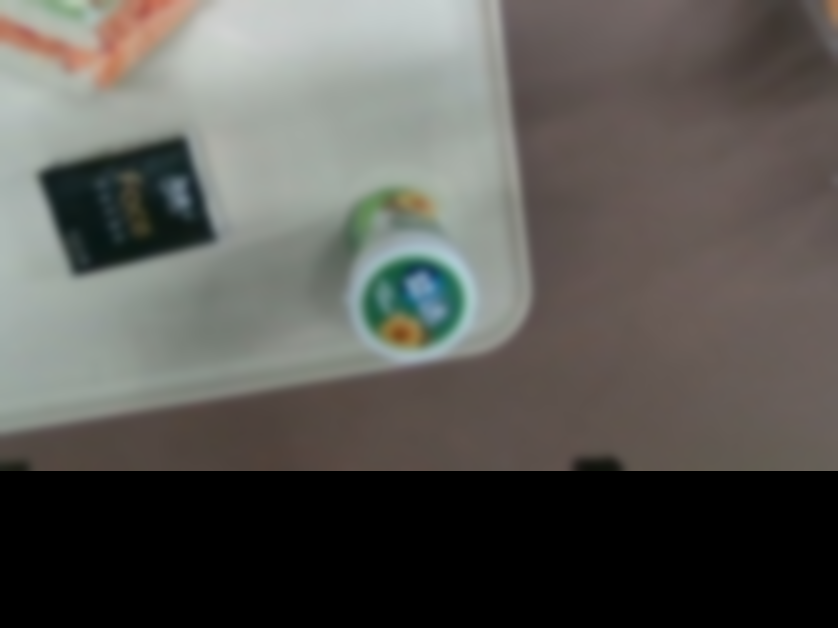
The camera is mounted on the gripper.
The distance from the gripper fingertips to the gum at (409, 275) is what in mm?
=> 234
